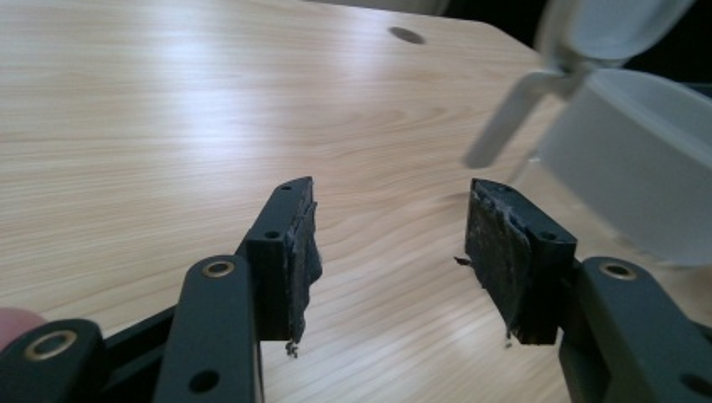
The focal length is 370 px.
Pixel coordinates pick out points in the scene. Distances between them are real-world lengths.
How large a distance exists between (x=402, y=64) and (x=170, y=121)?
247 mm

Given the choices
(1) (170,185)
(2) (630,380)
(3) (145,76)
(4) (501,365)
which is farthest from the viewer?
(3) (145,76)

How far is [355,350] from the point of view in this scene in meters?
0.14

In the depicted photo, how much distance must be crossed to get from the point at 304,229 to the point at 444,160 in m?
0.19

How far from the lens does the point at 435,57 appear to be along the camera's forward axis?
1.387 feet

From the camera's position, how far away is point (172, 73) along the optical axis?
9.83 inches

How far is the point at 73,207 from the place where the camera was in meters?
0.15

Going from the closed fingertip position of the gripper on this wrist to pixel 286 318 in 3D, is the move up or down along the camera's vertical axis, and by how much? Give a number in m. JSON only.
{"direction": "down", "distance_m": 0.023}

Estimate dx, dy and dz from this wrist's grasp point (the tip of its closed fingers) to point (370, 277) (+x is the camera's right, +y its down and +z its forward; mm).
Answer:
(-3, 34, 60)

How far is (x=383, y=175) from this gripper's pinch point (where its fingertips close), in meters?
0.12

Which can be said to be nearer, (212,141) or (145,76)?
(212,141)

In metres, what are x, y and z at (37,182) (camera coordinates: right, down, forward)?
(-0.140, -0.009, 0.159)

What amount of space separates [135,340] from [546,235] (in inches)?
3.25

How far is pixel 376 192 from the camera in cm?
21.8

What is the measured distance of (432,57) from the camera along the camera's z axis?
1.375ft

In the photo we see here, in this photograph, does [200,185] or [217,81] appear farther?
[217,81]

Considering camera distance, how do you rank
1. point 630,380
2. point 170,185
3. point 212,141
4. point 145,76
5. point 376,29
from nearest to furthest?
point 630,380 → point 170,185 → point 212,141 → point 145,76 → point 376,29

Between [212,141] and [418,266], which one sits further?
[212,141]

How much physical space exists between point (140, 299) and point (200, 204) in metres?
0.05

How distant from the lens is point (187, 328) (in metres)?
0.06

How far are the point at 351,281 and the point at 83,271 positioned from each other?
0.350 feet

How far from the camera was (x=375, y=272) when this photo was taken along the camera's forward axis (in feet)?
0.57

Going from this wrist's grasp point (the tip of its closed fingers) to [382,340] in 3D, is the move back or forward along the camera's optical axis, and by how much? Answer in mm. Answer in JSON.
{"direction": "forward", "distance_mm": 39}

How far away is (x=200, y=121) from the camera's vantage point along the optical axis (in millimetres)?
220

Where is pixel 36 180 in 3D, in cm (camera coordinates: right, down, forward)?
(-14.1, -0.9, 15.9)

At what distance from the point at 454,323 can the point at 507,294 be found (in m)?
0.09

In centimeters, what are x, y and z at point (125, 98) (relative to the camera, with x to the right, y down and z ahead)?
(-13.8, -6.2, 21.6)
